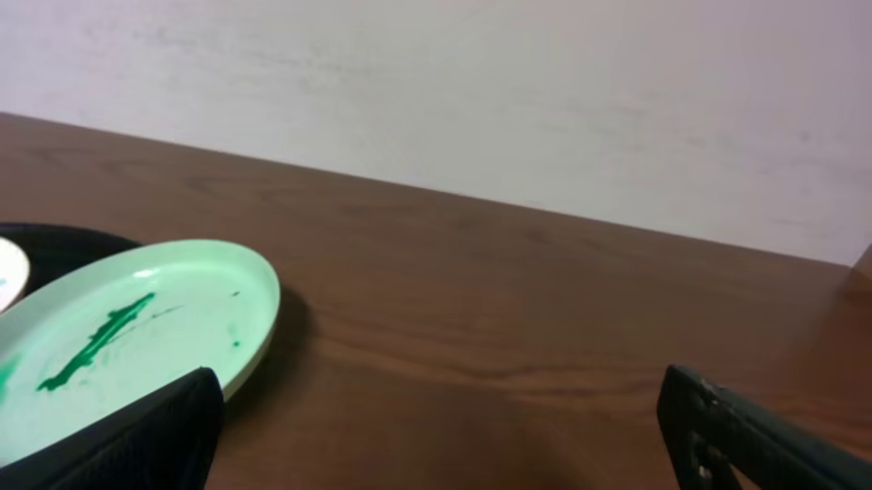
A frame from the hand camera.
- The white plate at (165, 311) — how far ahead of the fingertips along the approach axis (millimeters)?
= 185
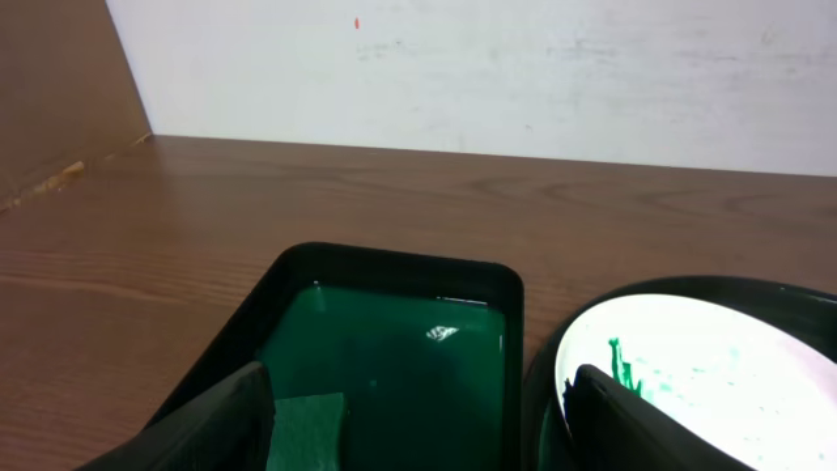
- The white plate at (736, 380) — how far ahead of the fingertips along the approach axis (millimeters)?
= 136
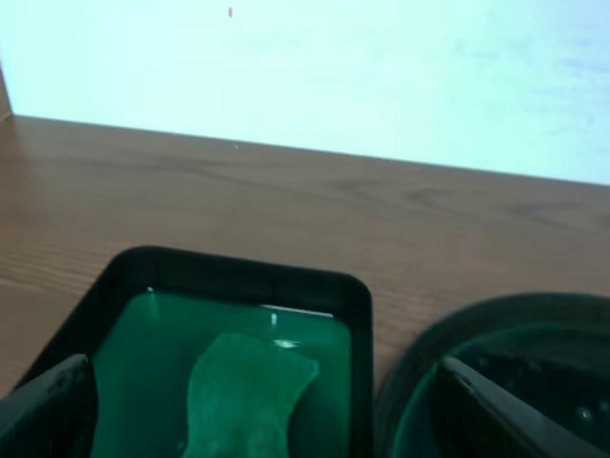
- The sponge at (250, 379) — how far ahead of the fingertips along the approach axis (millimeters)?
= 120
